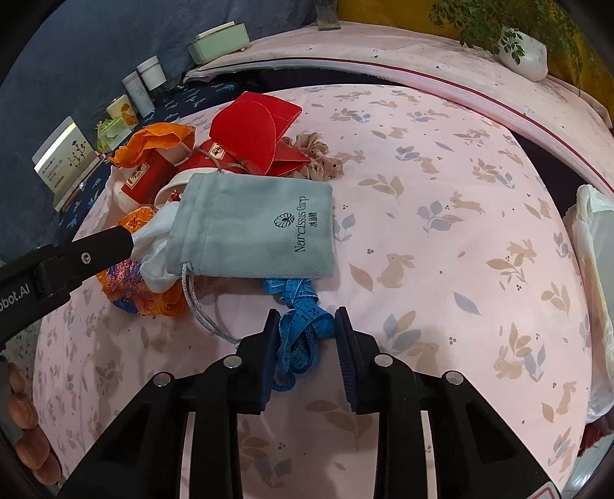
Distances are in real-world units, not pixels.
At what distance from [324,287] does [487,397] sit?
11.8cm

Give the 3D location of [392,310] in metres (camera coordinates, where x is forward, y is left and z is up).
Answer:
(0.123, -0.046, -0.029)

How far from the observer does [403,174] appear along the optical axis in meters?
0.17

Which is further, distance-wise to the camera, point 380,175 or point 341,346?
point 380,175

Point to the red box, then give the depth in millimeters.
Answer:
(253, 130), 152 millimeters

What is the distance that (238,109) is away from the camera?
0.16m

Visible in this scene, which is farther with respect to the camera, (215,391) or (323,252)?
(323,252)

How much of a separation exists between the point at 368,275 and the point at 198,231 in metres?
0.10

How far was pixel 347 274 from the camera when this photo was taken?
0.454 ft

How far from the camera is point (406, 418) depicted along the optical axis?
5.1cm

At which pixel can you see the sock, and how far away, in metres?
(153, 253), 0.134 metres

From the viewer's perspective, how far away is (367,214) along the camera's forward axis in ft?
0.52

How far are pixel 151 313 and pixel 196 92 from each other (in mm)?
756

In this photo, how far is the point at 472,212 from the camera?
14.3cm

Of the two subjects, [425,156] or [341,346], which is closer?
[341,346]

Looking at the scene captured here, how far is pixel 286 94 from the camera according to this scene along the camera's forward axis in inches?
11.58

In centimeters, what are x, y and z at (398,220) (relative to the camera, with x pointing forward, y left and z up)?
(15.0, -6.1, 2.5)

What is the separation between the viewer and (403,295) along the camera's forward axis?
0.12 metres

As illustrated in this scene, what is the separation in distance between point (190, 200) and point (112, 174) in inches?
5.05
